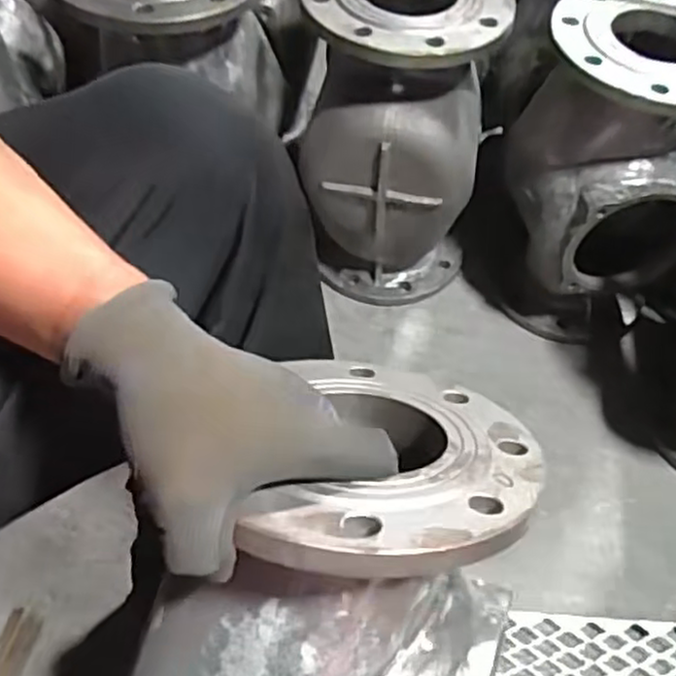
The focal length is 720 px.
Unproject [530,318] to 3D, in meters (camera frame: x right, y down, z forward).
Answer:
(0.256, -0.026, 0.926)

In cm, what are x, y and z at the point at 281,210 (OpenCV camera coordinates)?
(-3.1, -7.5, 43.3)

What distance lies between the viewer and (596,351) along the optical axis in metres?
0.906

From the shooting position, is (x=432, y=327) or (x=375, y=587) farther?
(x=432, y=327)

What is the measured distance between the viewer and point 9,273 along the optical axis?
1.090ft

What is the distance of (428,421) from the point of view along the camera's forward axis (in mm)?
446

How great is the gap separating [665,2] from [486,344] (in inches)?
17.11

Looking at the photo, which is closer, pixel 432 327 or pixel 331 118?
pixel 331 118

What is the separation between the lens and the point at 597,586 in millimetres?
727

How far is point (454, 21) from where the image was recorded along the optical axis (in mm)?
695

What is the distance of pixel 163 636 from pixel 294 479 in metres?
0.140

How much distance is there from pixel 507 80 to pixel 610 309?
335 millimetres

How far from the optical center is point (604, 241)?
0.786 metres

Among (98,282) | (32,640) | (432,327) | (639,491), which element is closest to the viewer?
(98,282)

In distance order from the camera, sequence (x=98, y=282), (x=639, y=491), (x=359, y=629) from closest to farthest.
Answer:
(x=98, y=282)
(x=359, y=629)
(x=639, y=491)

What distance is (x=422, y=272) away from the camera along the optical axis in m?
0.964

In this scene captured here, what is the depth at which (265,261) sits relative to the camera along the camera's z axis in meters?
0.446

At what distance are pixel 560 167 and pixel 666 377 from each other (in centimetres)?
31.1

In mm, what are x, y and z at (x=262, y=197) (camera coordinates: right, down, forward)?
(-40, -78, 412)

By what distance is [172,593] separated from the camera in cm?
42.2

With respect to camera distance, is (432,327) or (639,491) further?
(432,327)

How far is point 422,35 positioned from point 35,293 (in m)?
0.488

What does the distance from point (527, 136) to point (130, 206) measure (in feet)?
1.816
